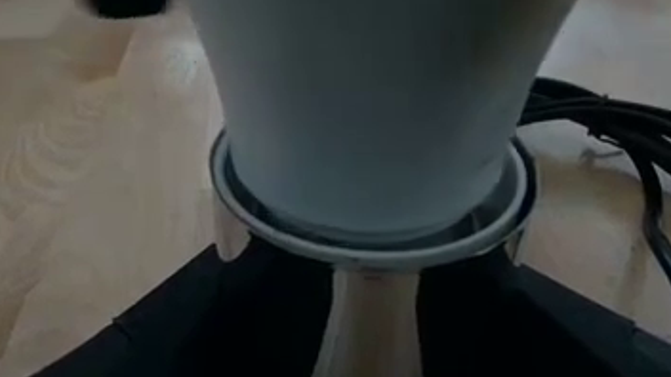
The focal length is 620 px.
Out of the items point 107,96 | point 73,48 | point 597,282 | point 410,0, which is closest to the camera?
point 410,0

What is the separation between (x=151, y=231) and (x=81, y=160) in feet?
0.181

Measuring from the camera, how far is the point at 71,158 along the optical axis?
222 millimetres

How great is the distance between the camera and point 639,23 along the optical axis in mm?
349

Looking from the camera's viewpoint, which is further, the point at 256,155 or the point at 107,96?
the point at 107,96

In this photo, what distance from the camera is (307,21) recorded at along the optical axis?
0.058 metres

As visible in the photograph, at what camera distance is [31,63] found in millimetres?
293

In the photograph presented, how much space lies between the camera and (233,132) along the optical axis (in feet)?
0.259

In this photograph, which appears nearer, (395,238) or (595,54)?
(395,238)

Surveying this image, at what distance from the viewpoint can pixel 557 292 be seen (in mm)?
80

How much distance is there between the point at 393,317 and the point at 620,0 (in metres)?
0.367

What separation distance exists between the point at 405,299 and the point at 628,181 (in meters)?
0.167

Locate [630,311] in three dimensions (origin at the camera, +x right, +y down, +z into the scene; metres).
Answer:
(0.078, 0.033, 0.171)

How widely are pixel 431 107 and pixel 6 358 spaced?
0.133m

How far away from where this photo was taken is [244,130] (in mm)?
76

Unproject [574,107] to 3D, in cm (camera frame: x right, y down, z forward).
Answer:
(8.2, -2.8, 21.7)

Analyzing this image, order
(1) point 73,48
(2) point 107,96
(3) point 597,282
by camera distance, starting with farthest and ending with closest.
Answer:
(1) point 73,48 → (2) point 107,96 → (3) point 597,282

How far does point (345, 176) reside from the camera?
7.4 cm

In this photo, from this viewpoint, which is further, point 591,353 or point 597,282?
point 597,282

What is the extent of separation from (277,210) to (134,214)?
12.9 centimetres

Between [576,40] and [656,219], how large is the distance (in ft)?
0.517

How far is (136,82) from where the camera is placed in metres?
0.278

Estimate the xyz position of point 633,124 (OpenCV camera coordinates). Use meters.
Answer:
(0.101, -0.022, 0.216)
